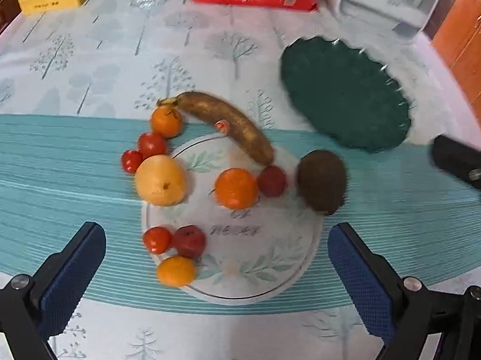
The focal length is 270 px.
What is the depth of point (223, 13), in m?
0.502
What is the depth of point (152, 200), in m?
0.265
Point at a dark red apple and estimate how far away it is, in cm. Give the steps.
Position in the image: (189, 240)
Endpoints: (173, 236), (205, 246)
Apparent size = sqrt((205 - 173)^2 + (246 - 236)^2) = 34 px
Real size ≈ 3.2 cm
Distance = focal length * real size / apparent size = 270 * 3.2 / 34 = 25.4 cm
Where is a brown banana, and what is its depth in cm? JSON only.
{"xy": [206, 108], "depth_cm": 32.8}
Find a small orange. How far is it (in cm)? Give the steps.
Position in the image: (236, 185)
Endpoints: (214, 189), (257, 189)
Apparent size = 257 - 214 = 43 px
Real size ≈ 4.4 cm
Distance = focal length * real size / apparent size = 270 * 4.4 / 43 = 27.6 cm
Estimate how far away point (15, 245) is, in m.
0.246
